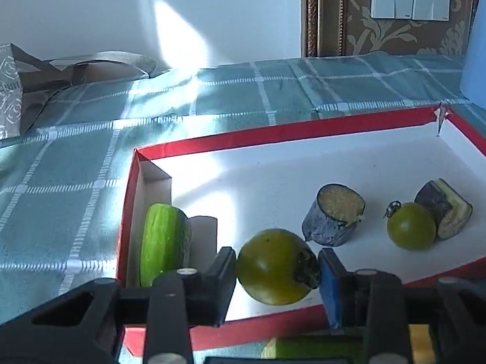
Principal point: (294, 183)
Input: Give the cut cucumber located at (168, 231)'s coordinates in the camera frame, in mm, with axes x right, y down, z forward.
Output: -71, 44, 232
